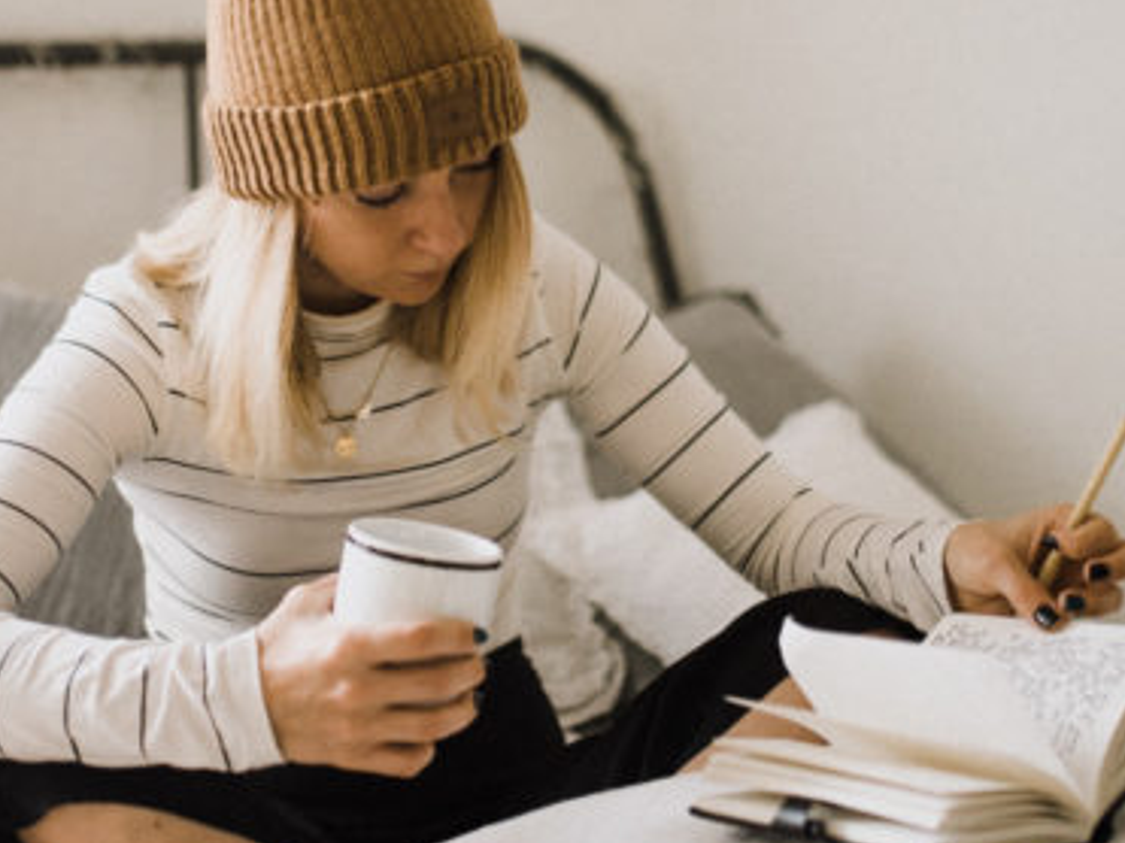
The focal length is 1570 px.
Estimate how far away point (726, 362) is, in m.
1.87
